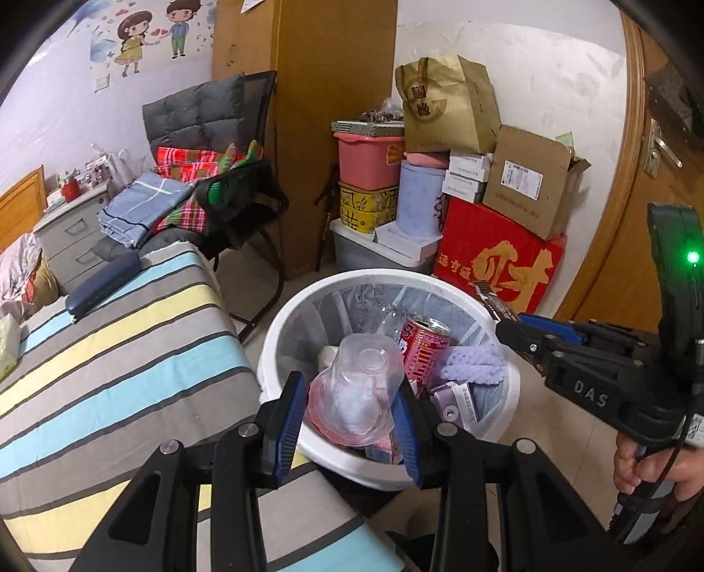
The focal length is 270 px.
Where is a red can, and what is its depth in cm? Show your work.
Pixel: (424, 352)
Endpoints: (399, 341), (437, 359)
Apparent span = √((437 - 399)² + (359 - 341)²) = 42 px
Real span ≈ 4.1 cm
Distance = focal length × real span / apparent span = 270 × 4.1 / 42 = 26.4 cm
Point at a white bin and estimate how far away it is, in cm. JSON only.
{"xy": [281, 320], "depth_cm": 25.0}
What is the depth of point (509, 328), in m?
0.158
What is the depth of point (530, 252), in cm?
62.7
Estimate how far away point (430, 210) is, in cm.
83.4
